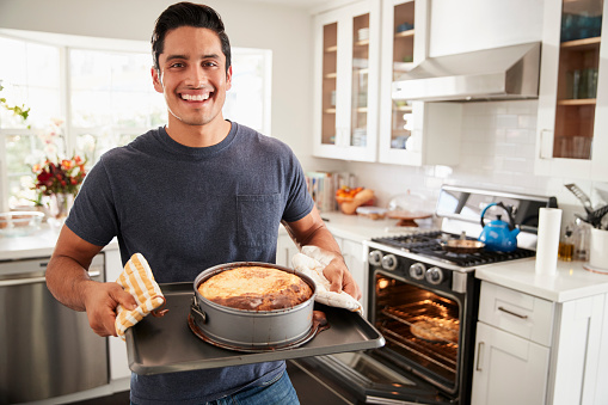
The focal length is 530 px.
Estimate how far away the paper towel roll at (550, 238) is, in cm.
250.0
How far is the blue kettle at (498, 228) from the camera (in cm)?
290.6
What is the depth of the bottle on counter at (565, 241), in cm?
280.9
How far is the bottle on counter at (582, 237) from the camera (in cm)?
279.7
